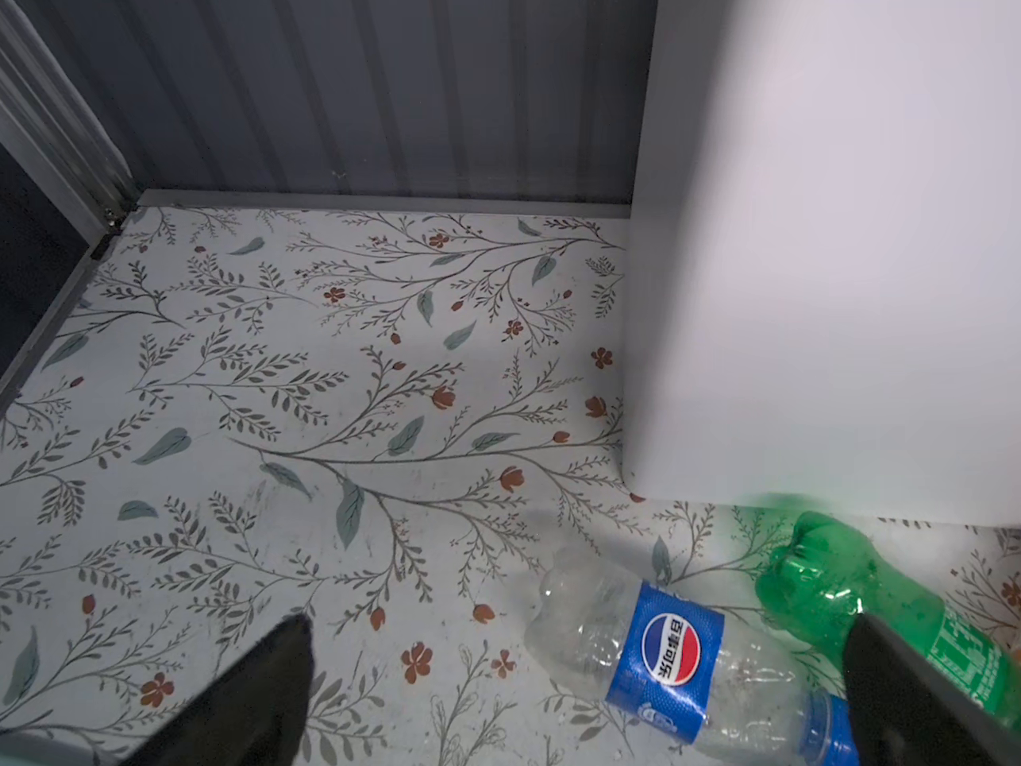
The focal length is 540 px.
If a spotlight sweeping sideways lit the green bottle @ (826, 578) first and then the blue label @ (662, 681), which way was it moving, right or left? Left
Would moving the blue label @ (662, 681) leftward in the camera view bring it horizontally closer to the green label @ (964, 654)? No
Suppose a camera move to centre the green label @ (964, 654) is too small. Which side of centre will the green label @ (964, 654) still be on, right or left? Right
